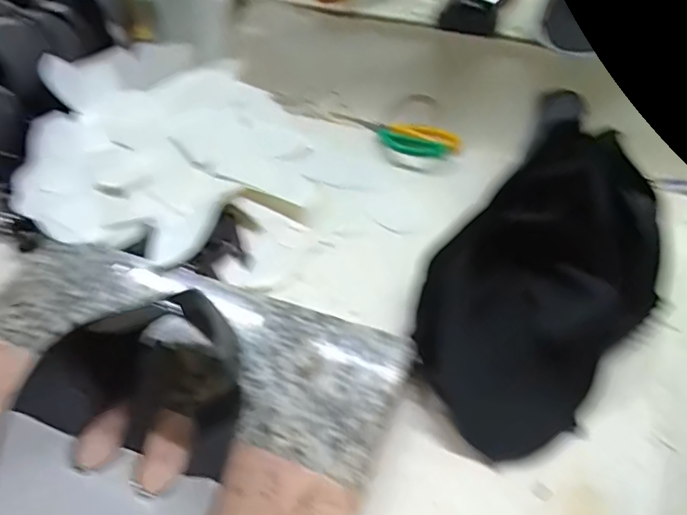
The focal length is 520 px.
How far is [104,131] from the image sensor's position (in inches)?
25.94

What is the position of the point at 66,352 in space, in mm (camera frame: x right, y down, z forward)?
(-207, 71, 389)

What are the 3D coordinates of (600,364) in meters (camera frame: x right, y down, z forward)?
(0.209, 0.087, 0.424)

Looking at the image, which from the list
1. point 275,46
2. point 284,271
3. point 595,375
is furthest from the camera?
point 275,46

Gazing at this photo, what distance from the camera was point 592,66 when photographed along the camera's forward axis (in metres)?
0.59

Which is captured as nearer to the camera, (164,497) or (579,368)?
(164,497)

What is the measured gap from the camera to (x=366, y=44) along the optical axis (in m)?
0.75

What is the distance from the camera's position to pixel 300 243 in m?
0.54

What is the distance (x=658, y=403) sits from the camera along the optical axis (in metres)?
0.41

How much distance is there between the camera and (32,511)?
1.144 feet

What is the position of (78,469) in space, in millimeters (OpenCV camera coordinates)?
(-185, 148, 363)

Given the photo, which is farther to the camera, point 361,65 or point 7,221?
point 361,65

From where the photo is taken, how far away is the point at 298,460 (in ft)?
1.20

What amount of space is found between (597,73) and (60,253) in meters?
0.61

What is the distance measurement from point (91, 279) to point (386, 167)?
0.35m

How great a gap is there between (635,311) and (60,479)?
0.47 meters

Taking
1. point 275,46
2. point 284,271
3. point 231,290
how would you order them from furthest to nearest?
point 275,46 → point 284,271 → point 231,290

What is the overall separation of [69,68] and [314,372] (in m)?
0.52

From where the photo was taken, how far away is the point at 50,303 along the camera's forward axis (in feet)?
1.53

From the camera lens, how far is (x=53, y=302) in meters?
0.47

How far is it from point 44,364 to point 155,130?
37.4 cm

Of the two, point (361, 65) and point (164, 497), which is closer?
point (164, 497)

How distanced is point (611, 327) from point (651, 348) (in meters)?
0.04
